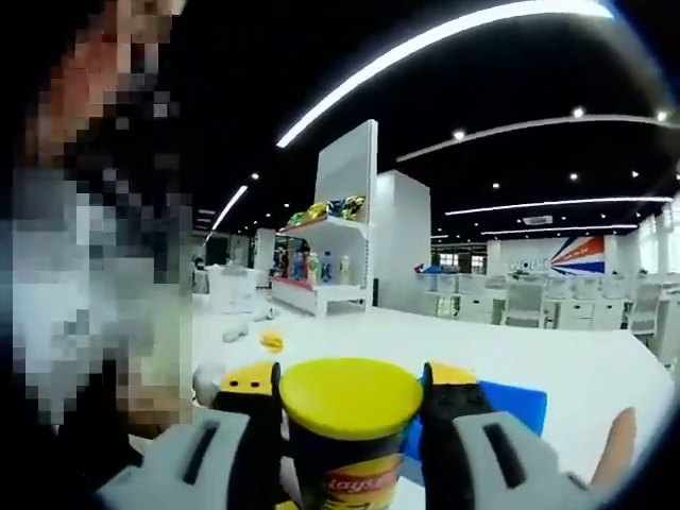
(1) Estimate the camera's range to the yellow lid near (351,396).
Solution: About 0.3 feet.
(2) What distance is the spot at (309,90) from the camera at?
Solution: About 6.6 feet.
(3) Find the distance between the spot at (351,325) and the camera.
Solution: About 3.3 feet.
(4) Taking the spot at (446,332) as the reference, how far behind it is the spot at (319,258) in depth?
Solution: About 2.4 feet.
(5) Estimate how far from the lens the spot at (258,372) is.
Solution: About 0.3 feet.
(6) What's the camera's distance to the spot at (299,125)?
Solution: About 7.1 feet.
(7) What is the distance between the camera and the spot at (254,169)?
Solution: About 12.3 feet.
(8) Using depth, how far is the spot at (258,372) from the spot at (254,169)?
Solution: About 14.4 feet.
